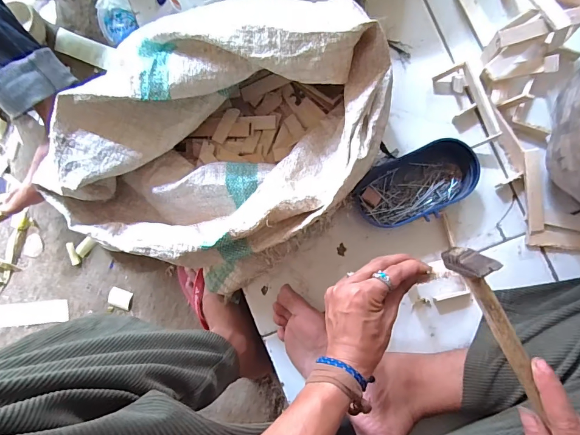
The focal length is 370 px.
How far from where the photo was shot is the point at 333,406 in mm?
326

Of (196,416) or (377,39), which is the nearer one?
(196,416)

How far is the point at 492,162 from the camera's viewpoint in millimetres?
520

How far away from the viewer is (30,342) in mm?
352

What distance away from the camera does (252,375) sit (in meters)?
0.554

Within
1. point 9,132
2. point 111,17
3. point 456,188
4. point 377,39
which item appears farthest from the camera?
point 9,132

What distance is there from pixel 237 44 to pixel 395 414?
45.7cm

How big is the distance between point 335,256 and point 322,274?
3.2 cm

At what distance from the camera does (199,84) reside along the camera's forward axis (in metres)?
0.438

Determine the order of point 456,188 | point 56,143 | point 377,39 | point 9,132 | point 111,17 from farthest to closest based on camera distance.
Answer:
point 9,132, point 111,17, point 456,188, point 56,143, point 377,39

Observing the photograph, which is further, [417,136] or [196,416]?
[417,136]

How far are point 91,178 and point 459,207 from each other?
0.477 m

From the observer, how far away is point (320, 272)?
0.530 metres

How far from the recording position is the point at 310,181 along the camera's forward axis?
43.7 cm

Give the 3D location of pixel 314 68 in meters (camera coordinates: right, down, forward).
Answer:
(0.025, -0.154, 0.400)

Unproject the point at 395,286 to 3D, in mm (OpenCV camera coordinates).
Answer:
(107, 71, 375)

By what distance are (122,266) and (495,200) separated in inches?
24.88

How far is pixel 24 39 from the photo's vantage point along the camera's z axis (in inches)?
22.55

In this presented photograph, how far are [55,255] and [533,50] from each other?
87.1 cm

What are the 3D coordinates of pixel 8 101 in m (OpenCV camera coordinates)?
(-0.424, -0.173, 0.567)

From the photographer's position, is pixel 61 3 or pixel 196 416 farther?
pixel 61 3

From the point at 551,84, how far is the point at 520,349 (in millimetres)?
400

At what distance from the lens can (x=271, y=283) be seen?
536mm
